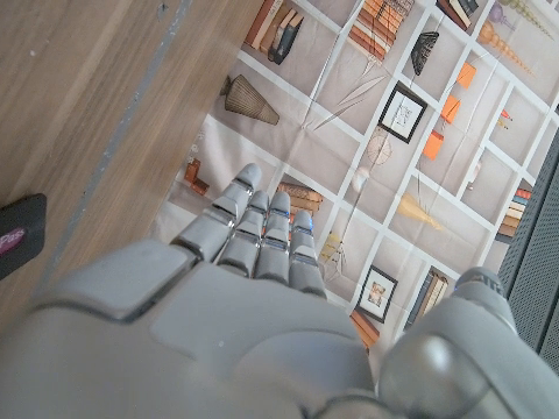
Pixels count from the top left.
Length of the straight line joining the surface at [275, 52] and the surface at [551, 262]? 62.4 inches
Please identify which of the surface at [8, 85] and the surface at [551, 262] is nearest the camera. the surface at [8, 85]
the surface at [63, 222] further from lens than the surface at [349, 291] nope
How far away does the surface at [480, 151] sit from the point where this was shot? 26.7 inches
Work out how far the surface at [275, 52] is from the camera's viewpoint. 23.5 inches
What's the distance to the surface at [71, 153] from the camera position? 9.5 inches
Checking: how far is the surface at [480, 151] from the surface at [349, 291]? 19.8 inches
